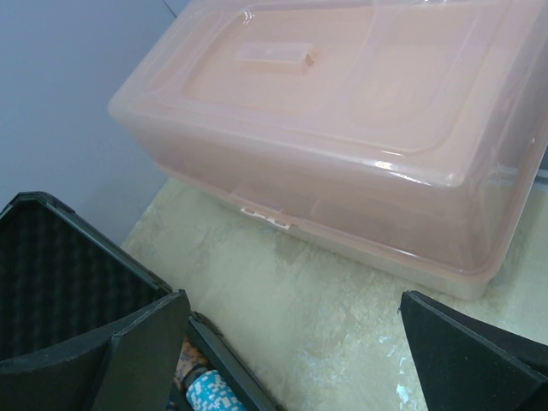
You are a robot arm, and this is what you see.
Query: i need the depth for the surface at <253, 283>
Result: roughly 47.8cm
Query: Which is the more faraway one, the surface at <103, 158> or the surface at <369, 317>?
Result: the surface at <103, 158>
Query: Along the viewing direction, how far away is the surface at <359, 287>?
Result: roughly 41.0cm
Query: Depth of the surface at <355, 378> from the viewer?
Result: roughly 36.4cm
